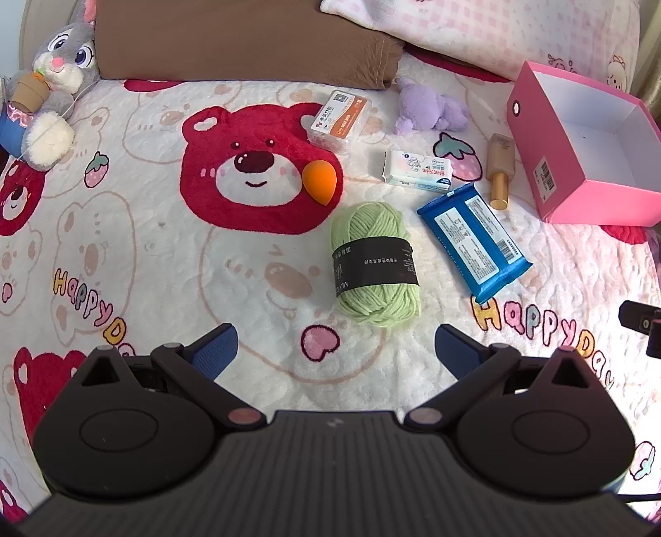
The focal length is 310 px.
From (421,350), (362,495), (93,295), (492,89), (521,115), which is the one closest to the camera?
(362,495)

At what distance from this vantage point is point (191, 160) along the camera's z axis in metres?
0.387

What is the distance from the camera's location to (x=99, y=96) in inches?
18.14

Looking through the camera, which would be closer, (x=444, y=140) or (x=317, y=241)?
(x=317, y=241)

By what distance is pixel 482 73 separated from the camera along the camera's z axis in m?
0.412

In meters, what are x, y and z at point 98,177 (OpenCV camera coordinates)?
(-0.390, -0.129, 0.392)

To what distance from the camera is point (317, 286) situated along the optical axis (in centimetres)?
31.6

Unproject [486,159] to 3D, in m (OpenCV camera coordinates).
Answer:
(0.208, -0.130, 0.370)

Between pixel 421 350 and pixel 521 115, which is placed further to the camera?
pixel 521 115

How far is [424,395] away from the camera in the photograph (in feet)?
0.869

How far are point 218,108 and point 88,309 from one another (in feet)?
1.147

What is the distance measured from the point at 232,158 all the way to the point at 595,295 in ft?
1.676

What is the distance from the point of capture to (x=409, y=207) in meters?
0.346

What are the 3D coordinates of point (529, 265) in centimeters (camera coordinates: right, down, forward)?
(21.7, 1.2, 29.1)

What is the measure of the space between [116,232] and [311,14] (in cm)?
41.6

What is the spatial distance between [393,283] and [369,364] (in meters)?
0.088

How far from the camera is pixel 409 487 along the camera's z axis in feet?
0.133

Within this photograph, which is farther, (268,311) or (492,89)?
(492,89)

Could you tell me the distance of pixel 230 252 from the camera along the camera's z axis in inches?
13.10

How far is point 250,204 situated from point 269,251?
6.9 cm

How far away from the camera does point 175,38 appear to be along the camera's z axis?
38.2 centimetres

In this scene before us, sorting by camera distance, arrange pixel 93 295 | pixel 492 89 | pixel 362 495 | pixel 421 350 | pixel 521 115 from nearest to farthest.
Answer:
pixel 362 495, pixel 421 350, pixel 93 295, pixel 521 115, pixel 492 89

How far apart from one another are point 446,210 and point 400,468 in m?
0.318
